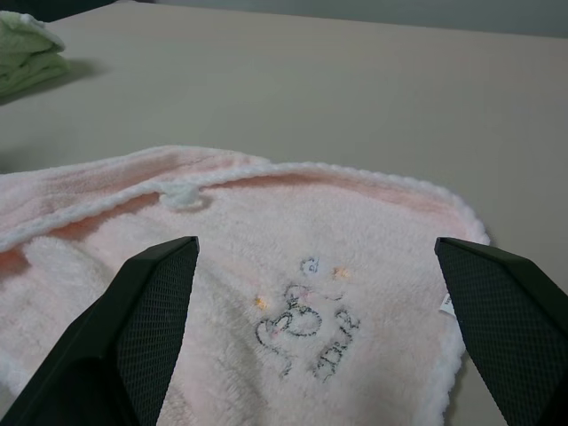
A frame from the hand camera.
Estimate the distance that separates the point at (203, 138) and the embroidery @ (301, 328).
The distance is about 20.3 cm.
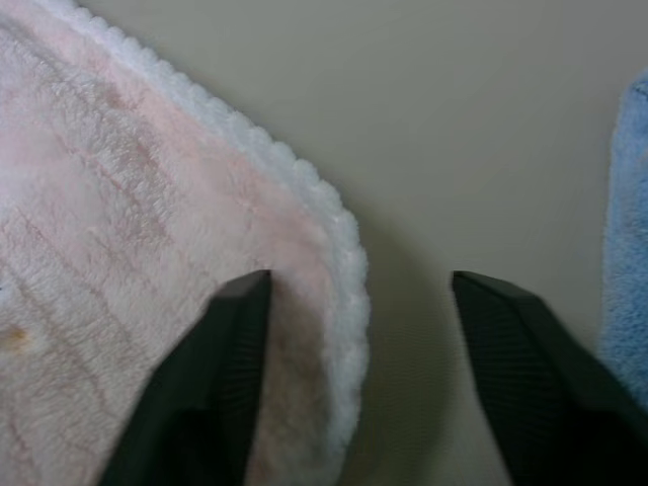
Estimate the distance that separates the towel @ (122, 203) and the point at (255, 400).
The distance is about 6.7 cm.
